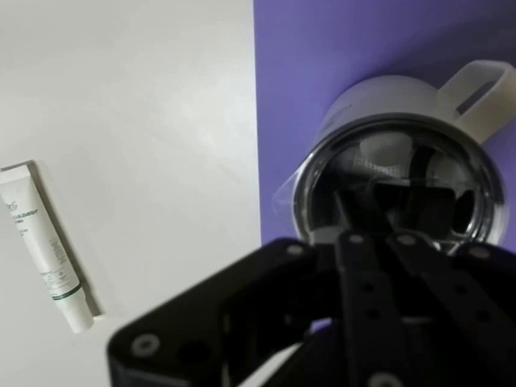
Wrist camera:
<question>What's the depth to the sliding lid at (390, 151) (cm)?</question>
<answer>18.1</answer>
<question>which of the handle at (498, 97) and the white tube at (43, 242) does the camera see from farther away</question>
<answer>white tube</answer>
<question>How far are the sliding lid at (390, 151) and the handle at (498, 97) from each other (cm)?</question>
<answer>4.6</answer>
